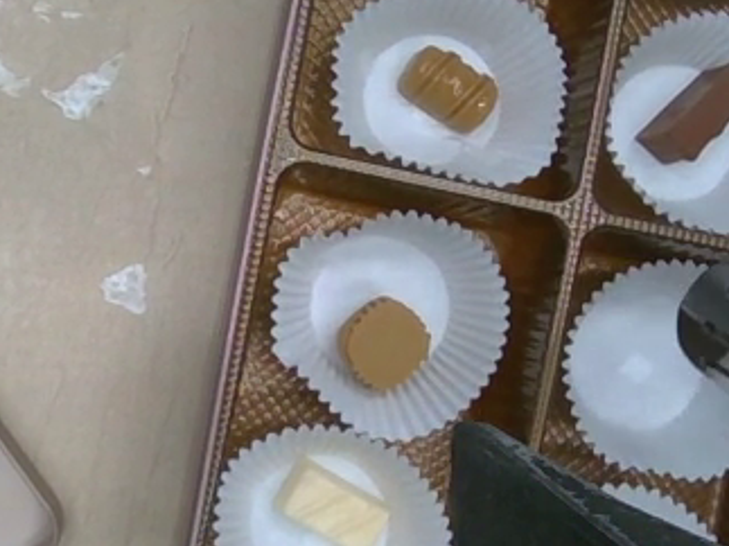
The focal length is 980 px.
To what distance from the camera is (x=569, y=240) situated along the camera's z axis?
0.312 meters

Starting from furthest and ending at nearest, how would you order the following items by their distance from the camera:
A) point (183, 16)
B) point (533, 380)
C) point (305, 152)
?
point (183, 16) > point (533, 380) > point (305, 152)

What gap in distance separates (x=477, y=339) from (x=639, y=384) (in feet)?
0.214

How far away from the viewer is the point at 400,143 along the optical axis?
34.5 centimetres

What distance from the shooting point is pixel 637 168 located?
360 mm

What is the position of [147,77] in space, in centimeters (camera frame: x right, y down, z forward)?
(-7.7, -6.9, 33.6)

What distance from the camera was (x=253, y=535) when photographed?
12.64 inches

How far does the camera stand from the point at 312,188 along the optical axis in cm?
31.4

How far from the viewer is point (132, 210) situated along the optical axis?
0.335 m

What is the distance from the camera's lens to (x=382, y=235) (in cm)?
32.2

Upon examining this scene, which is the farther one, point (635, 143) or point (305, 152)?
point (635, 143)

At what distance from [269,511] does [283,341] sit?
59mm

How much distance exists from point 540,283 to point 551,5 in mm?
95

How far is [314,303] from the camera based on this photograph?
325 mm

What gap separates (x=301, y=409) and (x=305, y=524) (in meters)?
0.039

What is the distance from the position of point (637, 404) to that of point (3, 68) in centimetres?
24.9

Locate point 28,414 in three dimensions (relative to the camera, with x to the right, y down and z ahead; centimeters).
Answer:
(-11.8, 5.0, 32.7)

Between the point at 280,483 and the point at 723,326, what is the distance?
0.469 ft

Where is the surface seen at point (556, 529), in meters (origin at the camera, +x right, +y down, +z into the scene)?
(0.020, 0.028, 0.109)

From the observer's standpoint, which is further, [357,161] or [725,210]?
[725,210]

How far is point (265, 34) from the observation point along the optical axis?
1.131 ft

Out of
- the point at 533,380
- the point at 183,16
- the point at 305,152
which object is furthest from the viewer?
the point at 183,16
